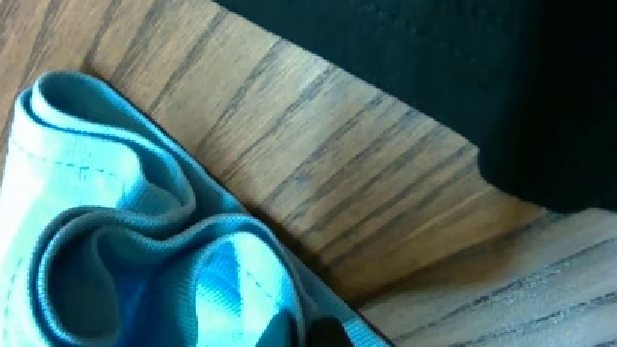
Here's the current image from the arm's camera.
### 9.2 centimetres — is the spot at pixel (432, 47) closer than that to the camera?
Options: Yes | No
Yes

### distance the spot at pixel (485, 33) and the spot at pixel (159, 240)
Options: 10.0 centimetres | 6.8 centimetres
6.8 centimetres

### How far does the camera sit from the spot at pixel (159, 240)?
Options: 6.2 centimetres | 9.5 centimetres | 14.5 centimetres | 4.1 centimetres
9.5 centimetres

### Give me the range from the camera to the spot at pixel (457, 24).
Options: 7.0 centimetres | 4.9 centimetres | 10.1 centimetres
7.0 centimetres

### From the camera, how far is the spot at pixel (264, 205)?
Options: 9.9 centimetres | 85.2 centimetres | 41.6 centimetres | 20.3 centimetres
9.9 centimetres

